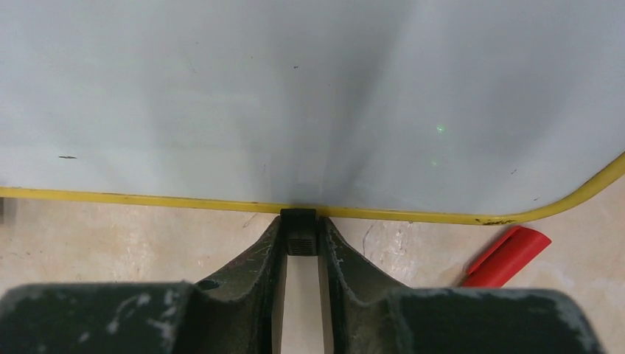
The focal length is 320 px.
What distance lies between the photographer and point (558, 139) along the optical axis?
9.8 cm

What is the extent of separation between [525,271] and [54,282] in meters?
0.23

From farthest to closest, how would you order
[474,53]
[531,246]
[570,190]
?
[531,246] → [570,190] → [474,53]

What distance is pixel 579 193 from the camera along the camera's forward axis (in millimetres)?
112

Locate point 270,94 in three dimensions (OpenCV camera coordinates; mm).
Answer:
(-12, -25, 93)

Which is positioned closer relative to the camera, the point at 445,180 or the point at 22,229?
the point at 445,180

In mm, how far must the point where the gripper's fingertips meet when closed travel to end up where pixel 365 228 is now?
29

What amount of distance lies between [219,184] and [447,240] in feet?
0.35

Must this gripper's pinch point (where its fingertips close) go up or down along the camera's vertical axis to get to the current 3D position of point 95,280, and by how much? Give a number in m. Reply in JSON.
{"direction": "down", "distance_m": 0.030}

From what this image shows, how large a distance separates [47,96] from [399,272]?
0.498 ft

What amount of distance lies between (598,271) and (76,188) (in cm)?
23.6

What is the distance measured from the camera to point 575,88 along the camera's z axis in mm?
86

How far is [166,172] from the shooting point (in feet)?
0.40

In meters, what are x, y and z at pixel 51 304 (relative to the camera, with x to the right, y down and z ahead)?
(-0.026, 0.013, 0.032)

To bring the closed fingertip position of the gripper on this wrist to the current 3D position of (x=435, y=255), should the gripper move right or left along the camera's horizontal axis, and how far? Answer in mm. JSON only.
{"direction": "right", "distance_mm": 62}

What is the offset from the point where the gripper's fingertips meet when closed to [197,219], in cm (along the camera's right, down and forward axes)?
(-5.1, -0.1, 0.5)

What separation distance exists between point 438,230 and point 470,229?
1.5 cm

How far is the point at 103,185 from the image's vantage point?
12.8cm

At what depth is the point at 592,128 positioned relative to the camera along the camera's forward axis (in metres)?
0.10

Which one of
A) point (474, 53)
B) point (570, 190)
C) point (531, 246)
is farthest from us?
point (531, 246)

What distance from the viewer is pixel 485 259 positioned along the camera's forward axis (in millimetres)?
145

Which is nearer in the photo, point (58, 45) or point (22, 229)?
point (58, 45)

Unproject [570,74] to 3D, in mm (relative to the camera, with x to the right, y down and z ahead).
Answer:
(69, -28, 84)

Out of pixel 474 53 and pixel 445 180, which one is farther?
pixel 445 180

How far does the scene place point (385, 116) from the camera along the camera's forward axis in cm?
9.7

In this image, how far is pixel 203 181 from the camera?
4.84 inches
